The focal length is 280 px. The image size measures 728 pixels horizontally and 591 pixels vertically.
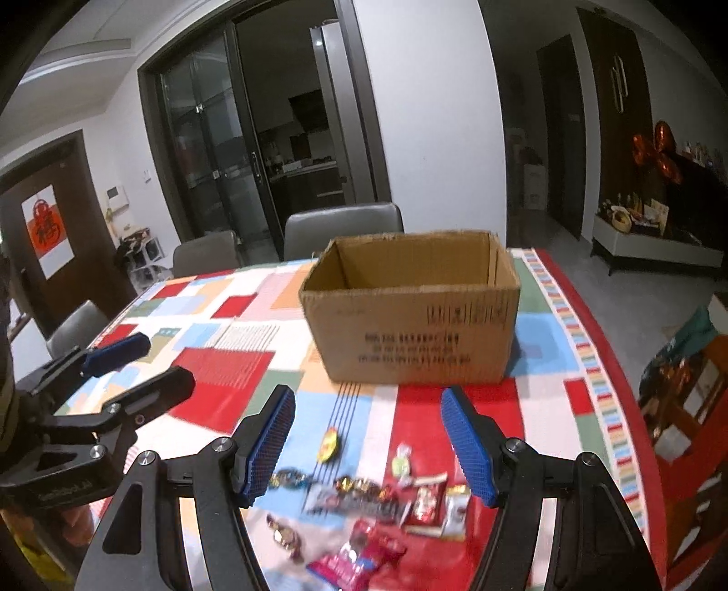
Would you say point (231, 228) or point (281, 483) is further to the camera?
point (231, 228)

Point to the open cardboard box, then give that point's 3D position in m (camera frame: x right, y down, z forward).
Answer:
(412, 313), at (0.043, 0.000, 0.277)

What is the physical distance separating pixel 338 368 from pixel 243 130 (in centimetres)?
160.6

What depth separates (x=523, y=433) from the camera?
10.35 inches

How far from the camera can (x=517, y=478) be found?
6.0cm

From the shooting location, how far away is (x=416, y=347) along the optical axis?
0.304 m

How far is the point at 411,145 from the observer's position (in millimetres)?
1144

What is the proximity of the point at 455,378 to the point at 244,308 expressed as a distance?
19.26 inches

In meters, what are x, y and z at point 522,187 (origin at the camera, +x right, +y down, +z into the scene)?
(1.871, -1.528, 2.798)

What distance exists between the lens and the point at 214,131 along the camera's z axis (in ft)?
4.244

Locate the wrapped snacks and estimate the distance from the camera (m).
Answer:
(386, 500), 0.226 m

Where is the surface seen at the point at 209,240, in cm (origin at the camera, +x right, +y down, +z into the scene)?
(-56.7, -26.0, 86.5)

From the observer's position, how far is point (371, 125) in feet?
3.665

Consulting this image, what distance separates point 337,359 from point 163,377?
248 millimetres

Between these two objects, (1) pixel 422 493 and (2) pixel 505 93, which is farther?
(2) pixel 505 93

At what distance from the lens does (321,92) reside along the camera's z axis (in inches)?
102.56

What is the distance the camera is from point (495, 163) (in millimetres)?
1110

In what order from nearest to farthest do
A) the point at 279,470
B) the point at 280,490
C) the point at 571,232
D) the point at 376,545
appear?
the point at 376,545
the point at 280,490
the point at 279,470
the point at 571,232

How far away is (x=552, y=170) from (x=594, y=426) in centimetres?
338.2
